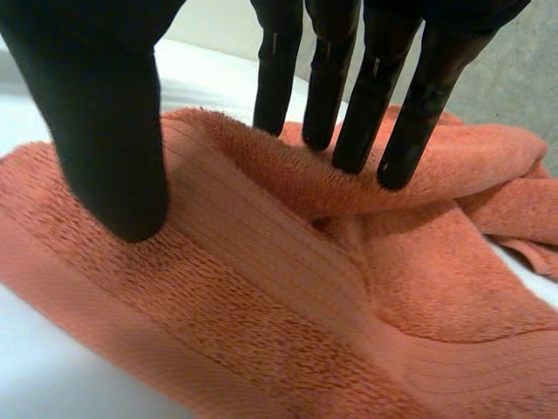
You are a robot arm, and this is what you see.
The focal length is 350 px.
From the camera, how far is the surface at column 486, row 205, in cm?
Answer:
25.4 centimetres
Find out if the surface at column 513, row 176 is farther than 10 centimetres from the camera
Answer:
yes
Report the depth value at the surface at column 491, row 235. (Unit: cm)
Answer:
26.7 centimetres
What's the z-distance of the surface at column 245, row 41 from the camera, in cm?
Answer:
72.1 centimetres
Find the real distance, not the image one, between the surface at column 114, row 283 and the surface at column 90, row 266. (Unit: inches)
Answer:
0.4 inches
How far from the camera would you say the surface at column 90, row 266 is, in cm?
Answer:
10.4 centimetres
